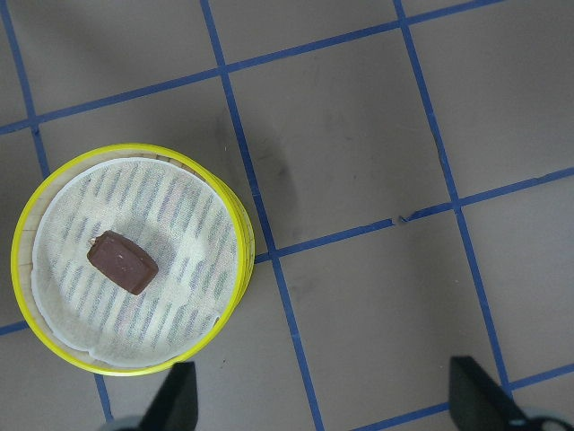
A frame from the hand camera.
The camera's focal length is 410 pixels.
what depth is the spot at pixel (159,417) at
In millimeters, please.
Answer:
110 mm
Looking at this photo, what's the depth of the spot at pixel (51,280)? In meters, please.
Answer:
0.418 m
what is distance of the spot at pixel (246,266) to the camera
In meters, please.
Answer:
0.396 m
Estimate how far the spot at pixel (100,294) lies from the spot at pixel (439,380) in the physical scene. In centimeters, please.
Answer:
40.8 cm
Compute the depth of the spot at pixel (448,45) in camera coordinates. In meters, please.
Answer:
0.522 m
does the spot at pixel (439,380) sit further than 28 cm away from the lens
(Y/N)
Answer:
Y
